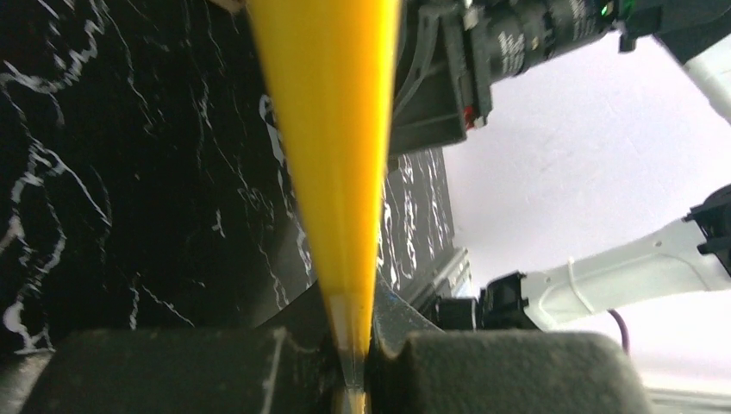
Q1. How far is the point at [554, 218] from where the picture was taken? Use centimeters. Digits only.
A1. 73.6

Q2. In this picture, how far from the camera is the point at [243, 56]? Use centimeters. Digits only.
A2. 25.4

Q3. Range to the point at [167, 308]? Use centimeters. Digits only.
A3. 18.4

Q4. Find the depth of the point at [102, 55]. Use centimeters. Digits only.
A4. 16.9

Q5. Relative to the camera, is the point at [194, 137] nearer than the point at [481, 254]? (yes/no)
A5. yes

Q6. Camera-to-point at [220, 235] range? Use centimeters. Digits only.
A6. 21.9

